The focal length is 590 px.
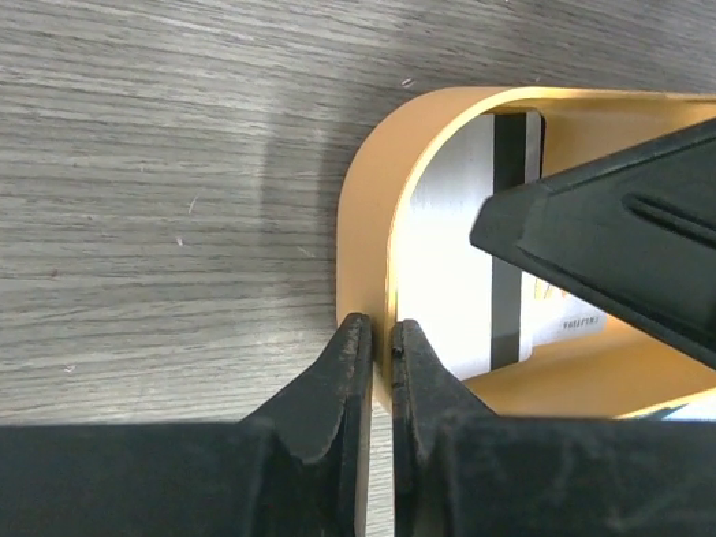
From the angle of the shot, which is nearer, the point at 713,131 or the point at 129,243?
the point at 713,131

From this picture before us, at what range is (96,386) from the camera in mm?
158

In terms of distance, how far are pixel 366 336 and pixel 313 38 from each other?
81 mm

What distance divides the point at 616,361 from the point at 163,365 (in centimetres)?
15.4

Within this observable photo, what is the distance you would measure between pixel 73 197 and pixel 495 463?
0.448 ft

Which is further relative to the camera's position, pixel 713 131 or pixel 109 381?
pixel 109 381

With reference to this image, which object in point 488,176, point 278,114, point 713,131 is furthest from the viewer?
point 488,176

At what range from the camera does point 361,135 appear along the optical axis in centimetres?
16.8

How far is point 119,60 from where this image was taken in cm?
13.9

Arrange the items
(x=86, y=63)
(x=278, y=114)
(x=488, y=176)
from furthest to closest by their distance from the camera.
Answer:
(x=488, y=176) > (x=278, y=114) > (x=86, y=63)

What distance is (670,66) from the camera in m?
0.207

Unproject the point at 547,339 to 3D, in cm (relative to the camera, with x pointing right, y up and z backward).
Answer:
(6.8, -2.6, -21.0)

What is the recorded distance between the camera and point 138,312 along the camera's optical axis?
157 mm

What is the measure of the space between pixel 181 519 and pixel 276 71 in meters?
0.138

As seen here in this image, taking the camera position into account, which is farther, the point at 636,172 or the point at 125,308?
the point at 125,308

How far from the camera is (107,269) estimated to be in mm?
151

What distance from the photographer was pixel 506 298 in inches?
7.67

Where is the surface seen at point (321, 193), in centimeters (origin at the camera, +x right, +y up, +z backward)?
(-1.0, 2.1, -16.8)

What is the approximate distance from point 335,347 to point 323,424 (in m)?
0.039

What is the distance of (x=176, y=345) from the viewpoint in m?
0.163

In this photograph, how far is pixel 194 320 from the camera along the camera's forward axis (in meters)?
0.163

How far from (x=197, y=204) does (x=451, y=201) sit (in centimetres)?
7.3

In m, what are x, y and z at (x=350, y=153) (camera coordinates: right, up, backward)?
(-0.002, 0.033, -0.168)
